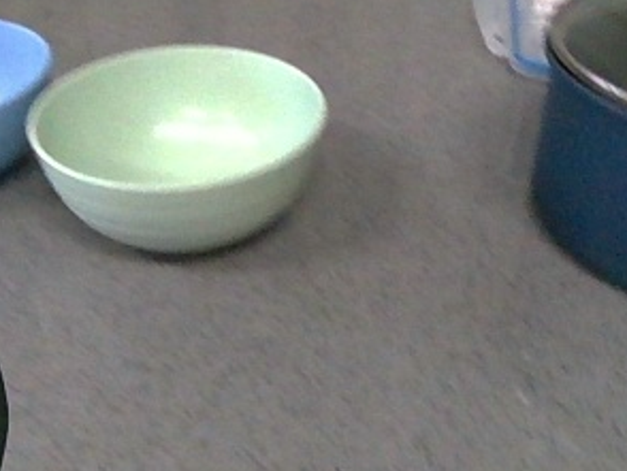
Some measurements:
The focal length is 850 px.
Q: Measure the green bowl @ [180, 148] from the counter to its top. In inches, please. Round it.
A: 2
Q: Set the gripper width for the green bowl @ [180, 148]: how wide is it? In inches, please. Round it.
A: 5
